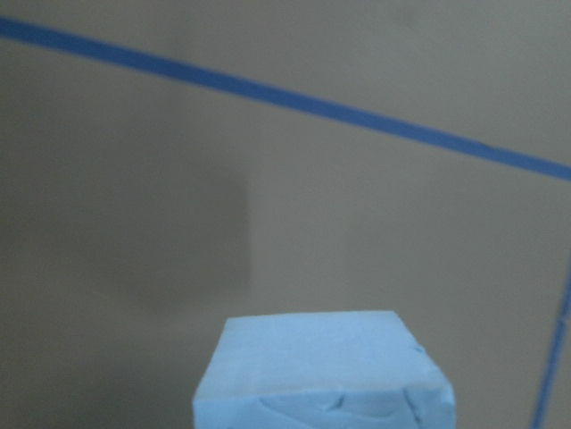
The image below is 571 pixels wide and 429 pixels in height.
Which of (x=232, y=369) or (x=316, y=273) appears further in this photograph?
(x=316, y=273)

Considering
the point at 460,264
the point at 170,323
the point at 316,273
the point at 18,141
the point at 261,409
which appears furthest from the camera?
the point at 460,264

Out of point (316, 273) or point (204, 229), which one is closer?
point (204, 229)

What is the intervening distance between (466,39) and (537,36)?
5.6 cm

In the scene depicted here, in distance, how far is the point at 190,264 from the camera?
0.21 metres

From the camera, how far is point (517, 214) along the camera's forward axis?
0.27 meters

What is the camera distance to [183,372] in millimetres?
214

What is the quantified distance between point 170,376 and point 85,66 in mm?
155

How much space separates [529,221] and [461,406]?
130 mm

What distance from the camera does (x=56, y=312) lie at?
0.634ft

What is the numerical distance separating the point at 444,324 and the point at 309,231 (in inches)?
4.41

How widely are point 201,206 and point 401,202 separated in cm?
11.7

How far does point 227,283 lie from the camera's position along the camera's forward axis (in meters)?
0.22

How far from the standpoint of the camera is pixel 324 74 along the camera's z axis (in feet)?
0.74

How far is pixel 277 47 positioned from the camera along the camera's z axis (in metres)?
0.22

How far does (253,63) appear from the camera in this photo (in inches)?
8.36

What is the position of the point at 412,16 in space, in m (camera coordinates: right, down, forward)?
(0.073, -0.115, 0.237)

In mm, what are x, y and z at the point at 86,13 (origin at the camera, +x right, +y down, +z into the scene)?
(-91, -92, 188)

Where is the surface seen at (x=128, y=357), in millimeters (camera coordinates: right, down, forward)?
(-78, 70, 204)

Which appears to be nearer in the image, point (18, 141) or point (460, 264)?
point (18, 141)

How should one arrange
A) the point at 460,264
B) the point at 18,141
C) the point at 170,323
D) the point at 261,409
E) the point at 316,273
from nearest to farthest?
the point at 261,409, the point at 18,141, the point at 170,323, the point at 316,273, the point at 460,264

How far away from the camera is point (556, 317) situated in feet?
0.95

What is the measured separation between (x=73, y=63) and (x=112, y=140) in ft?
0.12
